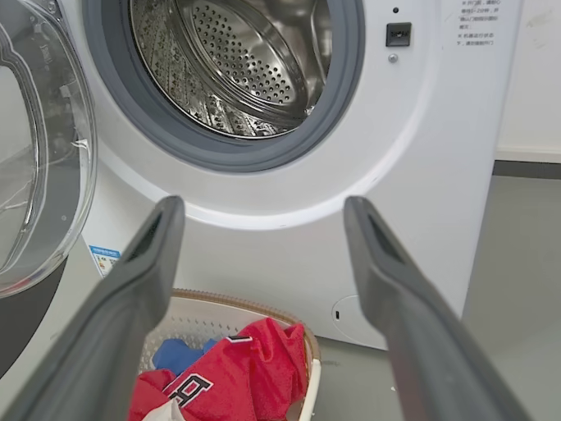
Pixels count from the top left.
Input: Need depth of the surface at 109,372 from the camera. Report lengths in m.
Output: 0.071 metres.
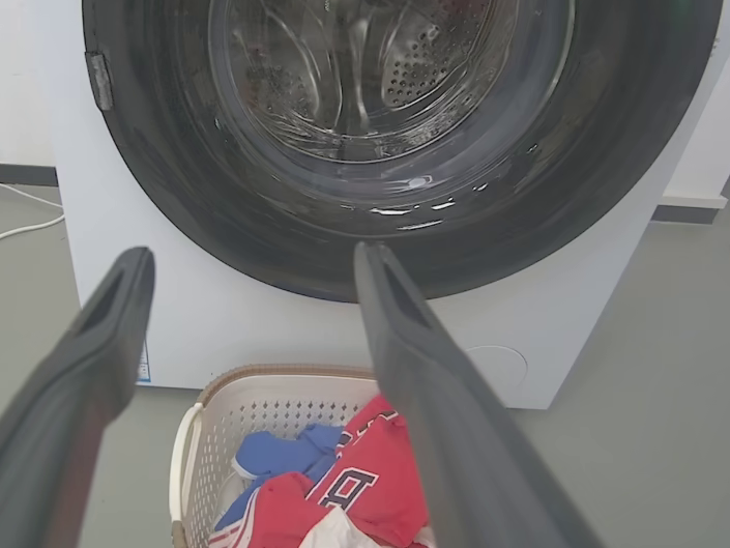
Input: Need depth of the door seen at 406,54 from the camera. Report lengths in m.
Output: 0.482 metres.
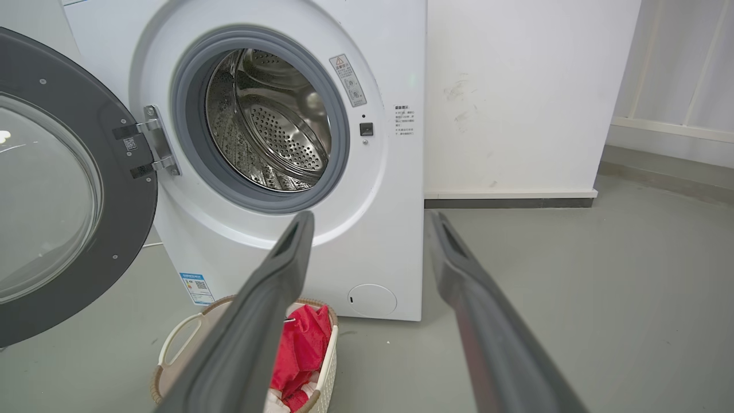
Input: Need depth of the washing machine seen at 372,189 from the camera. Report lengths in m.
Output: 0.528 metres.
